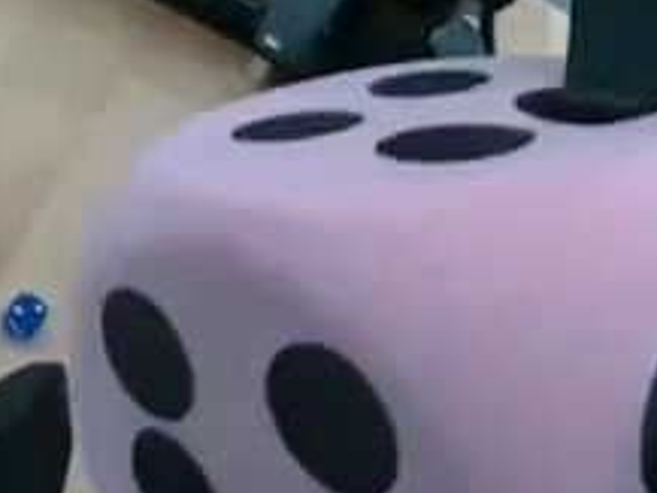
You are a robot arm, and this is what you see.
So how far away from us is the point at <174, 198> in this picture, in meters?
0.11m.

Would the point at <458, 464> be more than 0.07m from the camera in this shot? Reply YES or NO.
YES.

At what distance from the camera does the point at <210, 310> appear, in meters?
0.11m.

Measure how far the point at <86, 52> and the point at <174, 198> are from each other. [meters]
0.40m.

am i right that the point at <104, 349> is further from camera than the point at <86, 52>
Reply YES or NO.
NO.

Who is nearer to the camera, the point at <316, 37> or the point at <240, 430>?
The point at <240, 430>.

